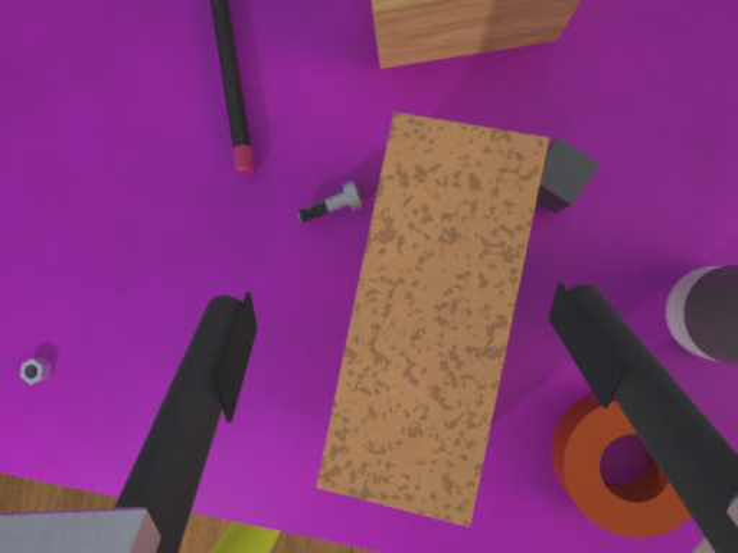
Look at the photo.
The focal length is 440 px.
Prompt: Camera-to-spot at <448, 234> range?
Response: Approximately 16.6 cm.

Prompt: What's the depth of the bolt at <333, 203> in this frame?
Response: Approximately 23.1 cm.

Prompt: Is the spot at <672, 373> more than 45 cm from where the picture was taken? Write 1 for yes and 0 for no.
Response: 0

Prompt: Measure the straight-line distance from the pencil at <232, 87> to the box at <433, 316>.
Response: Approximately 17.2 cm.

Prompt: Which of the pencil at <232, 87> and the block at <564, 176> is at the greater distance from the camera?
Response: The pencil.

